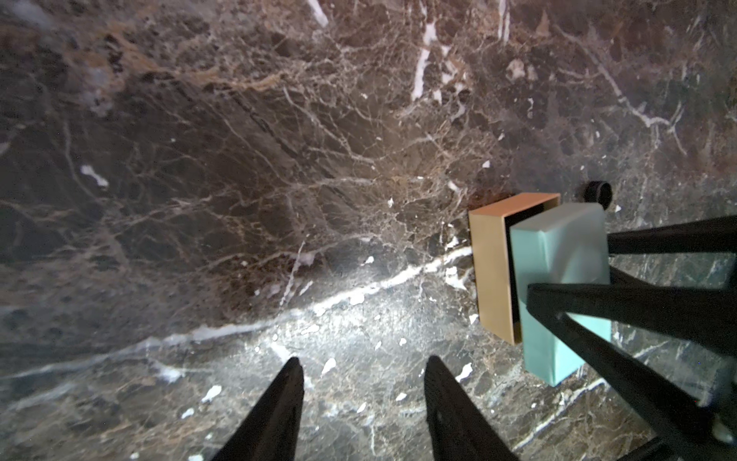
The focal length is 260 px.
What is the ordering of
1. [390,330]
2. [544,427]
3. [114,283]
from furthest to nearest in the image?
[544,427] → [390,330] → [114,283]

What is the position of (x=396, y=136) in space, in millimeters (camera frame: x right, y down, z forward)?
(19, -43, 138)

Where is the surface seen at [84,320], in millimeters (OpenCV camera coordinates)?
(-105, 34, 98)

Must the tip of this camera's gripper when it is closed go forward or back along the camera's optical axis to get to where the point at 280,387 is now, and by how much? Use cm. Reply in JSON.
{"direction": "back", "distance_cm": 1.8}

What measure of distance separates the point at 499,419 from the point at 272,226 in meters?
0.218

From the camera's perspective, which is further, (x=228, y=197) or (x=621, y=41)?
(x=621, y=41)

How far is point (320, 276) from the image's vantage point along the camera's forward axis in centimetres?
13.1

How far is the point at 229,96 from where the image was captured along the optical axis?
0.107m

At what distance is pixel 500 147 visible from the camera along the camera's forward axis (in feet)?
0.547

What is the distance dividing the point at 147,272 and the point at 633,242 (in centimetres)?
22.7

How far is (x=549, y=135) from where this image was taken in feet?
0.600

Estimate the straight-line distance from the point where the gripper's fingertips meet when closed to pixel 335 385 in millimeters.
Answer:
58

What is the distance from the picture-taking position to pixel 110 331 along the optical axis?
10.1 cm

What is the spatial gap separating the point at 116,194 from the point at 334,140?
0.289ft

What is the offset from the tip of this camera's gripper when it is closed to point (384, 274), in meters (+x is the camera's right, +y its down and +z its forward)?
(0.012, -0.024, 0.050)

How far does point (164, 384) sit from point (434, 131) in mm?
173

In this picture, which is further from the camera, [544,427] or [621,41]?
[544,427]

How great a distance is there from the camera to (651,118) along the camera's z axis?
0.756 feet

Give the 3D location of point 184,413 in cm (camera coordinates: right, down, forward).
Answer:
(-7.9, 7.8, 11.4)

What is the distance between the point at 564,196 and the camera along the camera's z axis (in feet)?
0.646

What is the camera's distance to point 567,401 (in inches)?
9.15

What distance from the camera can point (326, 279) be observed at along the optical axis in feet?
0.433

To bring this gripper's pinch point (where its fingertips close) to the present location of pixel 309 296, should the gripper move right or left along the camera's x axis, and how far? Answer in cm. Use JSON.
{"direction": "left", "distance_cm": 2.6}

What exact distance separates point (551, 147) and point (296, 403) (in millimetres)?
215

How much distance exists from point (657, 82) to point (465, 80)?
0.219 meters

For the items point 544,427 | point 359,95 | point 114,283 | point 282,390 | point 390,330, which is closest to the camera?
point 282,390
